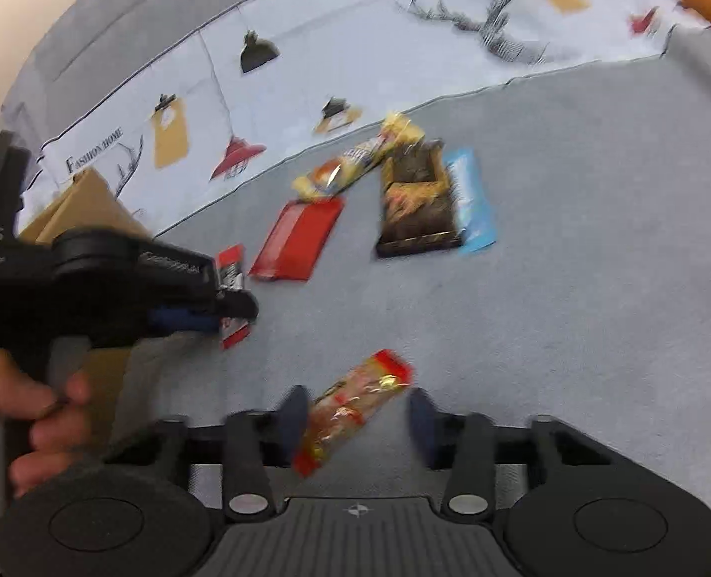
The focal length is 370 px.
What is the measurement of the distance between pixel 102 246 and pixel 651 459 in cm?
23.7

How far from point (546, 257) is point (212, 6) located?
560 millimetres

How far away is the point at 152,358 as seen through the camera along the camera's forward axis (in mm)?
263

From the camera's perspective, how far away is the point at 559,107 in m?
0.269

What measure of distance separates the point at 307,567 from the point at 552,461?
54 mm

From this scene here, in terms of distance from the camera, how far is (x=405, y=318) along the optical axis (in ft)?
0.638

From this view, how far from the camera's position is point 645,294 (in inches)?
5.65

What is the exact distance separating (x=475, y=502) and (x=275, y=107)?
47.4 centimetres

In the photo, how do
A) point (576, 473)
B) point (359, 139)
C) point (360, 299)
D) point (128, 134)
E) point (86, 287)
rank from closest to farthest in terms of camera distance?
point (576, 473) < point (86, 287) < point (360, 299) < point (359, 139) < point (128, 134)

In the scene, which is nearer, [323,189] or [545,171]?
[545,171]

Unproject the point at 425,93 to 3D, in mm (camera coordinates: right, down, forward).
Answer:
(74, -212, 359)

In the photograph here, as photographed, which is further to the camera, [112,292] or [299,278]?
[299,278]

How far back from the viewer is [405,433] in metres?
0.154

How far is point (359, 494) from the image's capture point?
14.2 cm

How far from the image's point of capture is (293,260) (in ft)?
0.842

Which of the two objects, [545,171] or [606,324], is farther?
[545,171]

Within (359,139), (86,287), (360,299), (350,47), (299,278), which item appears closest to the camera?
(86,287)

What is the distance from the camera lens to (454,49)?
0.378 meters

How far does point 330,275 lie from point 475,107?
22.1 centimetres

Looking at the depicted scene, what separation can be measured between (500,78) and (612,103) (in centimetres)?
12.8

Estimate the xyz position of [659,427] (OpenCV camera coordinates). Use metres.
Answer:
(0.124, 0.054, 0.105)

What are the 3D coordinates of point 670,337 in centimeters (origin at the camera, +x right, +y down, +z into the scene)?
(14.5, 2.0, 12.5)

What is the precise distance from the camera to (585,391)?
0.429 ft
